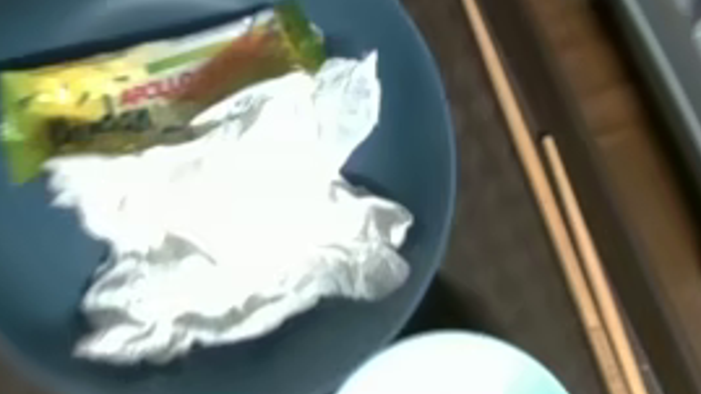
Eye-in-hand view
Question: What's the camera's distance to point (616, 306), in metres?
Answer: 0.408 metres

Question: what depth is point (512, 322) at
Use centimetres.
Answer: 39.4 centimetres

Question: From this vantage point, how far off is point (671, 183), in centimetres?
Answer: 43.1 centimetres

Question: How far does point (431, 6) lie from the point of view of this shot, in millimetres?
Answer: 406 millimetres

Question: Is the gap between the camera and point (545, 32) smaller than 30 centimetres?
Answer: no

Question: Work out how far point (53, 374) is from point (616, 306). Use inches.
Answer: 10.1 inches

